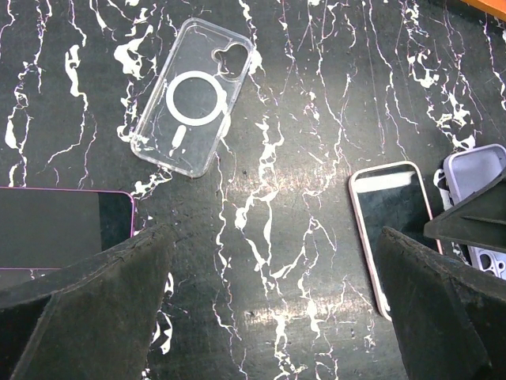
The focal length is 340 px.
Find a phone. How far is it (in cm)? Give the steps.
Pixel: (22, 227)
Edges: (41, 188), (41, 268)
Size in the image = 268 − 188 = 80 px
Real size ≈ 7.2 cm
Depth = focal length × real size ÷ size in the image = 340 × 7.2 ÷ 80 = 30.6 cm
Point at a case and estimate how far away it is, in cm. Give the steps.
Pixel: (183, 124)
Edges: (165, 166), (225, 29)
Size in the image = √((225 − 165)² + (166 − 29)²) = 150 px
Real size ≈ 15.5 cm
Depth = focal length × real size ÷ size in the image = 340 × 15.5 ÷ 150 = 35.1 cm
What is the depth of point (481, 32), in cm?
39.6
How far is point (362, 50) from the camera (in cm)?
37.2
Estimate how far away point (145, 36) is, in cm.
34.1
